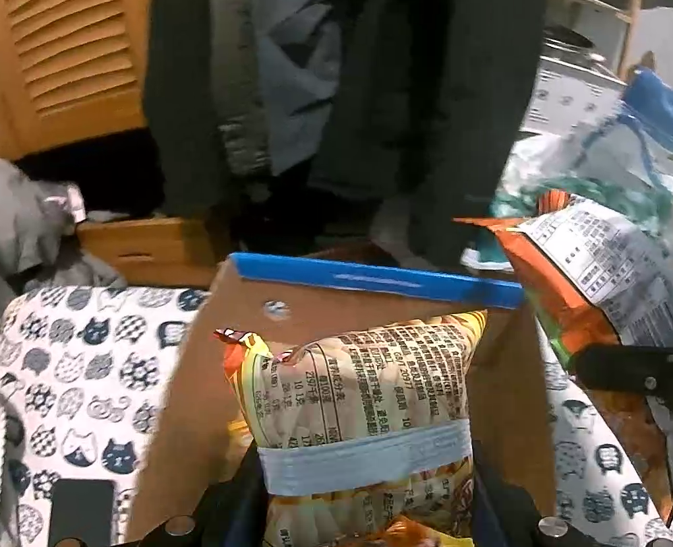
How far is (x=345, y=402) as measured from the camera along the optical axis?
0.088 m

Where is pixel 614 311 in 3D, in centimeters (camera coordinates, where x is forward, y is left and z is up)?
(12.7, -10.5, -1.0)

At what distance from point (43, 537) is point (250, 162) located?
0.530 metres

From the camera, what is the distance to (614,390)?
13.0 centimetres

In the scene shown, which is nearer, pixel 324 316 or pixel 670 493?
pixel 670 493

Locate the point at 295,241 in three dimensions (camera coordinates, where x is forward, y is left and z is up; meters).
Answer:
(0.855, 0.086, 0.068)

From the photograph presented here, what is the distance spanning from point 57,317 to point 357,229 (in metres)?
0.590

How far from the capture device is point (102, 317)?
0.398m

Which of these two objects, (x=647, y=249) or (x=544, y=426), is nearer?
(x=647, y=249)

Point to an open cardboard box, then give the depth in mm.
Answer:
[182,400], 235 mm

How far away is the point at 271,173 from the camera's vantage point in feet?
1.920

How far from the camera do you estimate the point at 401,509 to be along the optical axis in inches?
3.30

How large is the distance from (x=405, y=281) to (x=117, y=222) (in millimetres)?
744

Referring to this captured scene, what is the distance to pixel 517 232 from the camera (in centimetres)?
13.4

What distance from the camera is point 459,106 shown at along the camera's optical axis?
0.421m

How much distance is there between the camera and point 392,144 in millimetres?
594

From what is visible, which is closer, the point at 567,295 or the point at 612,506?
the point at 567,295

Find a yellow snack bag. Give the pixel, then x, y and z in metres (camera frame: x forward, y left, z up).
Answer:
[360, 386], at (0.090, -0.005, -0.026)

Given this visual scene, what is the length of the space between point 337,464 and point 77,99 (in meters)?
0.750
